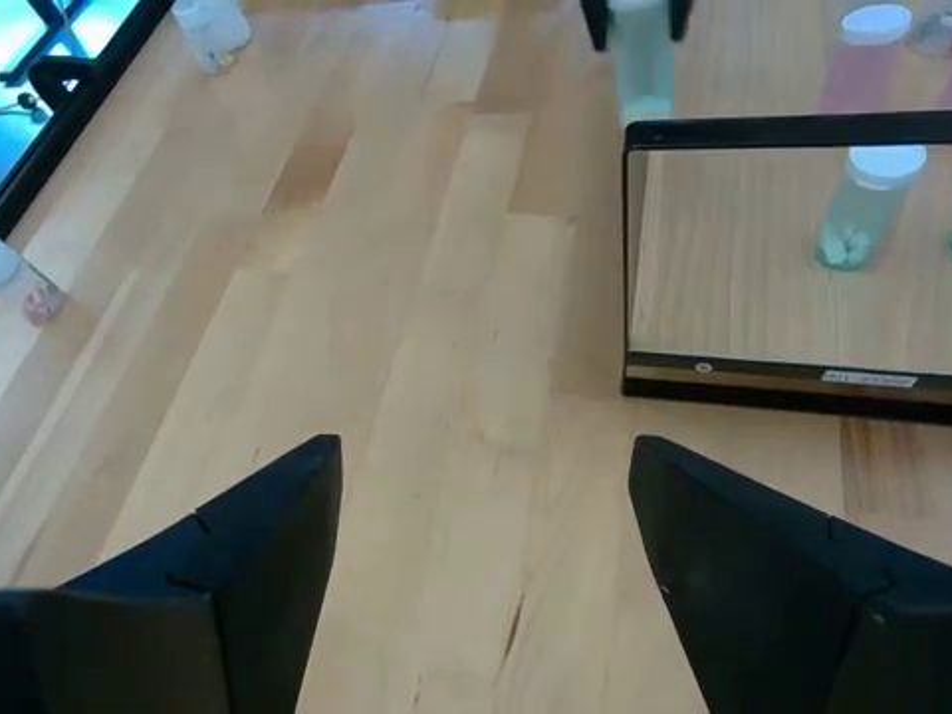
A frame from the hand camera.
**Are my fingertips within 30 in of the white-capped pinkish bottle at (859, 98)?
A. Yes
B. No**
A.

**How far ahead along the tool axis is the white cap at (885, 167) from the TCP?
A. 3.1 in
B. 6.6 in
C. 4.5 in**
B.

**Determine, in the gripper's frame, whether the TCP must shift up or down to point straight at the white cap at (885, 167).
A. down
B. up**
B.

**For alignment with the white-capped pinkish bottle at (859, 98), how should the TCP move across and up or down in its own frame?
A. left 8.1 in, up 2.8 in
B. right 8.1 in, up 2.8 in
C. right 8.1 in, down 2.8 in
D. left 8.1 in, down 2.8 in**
B.

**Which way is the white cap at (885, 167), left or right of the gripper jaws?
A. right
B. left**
A.

